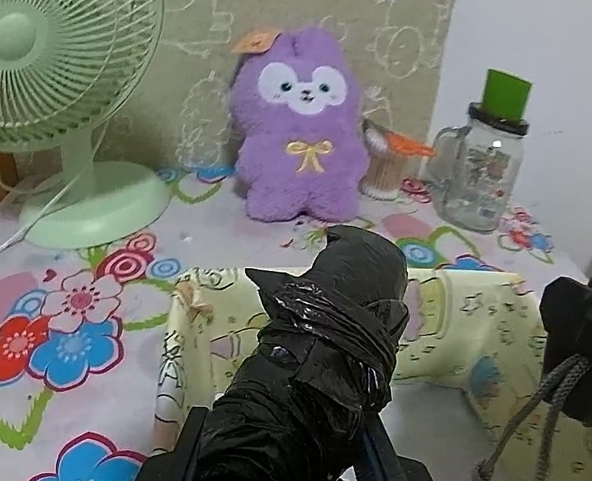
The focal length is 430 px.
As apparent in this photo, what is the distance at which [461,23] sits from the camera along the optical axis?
47.3 centimetres

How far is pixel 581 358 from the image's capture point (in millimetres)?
103

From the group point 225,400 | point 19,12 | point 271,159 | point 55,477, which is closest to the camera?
point 225,400

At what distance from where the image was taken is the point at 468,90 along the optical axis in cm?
52.4

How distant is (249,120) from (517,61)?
1.265 feet

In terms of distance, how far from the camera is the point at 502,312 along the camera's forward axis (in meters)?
0.233

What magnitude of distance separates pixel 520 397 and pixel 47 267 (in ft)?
1.270

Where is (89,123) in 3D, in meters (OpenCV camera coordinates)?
(-0.166, -0.102, 0.312)

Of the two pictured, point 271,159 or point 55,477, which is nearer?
point 55,477

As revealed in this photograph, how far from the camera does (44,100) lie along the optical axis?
0.880 feet

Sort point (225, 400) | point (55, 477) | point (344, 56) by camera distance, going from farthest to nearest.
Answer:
point (344, 56), point (55, 477), point (225, 400)

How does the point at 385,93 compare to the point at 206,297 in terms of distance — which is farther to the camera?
the point at 385,93

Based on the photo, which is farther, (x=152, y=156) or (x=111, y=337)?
(x=152, y=156)

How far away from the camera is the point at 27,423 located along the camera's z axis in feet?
0.692

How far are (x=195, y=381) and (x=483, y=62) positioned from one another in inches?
21.23

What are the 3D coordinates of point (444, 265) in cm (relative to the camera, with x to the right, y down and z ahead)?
(14.7, 2.1, 40.6)

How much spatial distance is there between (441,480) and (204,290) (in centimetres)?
17.1

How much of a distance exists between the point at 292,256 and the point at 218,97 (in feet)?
0.786

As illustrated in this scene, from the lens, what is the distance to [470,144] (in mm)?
439

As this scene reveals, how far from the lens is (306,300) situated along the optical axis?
111mm

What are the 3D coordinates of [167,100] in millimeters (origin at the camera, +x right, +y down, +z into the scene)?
(-155, -177, 493)

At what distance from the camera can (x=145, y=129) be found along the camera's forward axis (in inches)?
19.97

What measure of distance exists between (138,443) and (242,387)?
164 millimetres
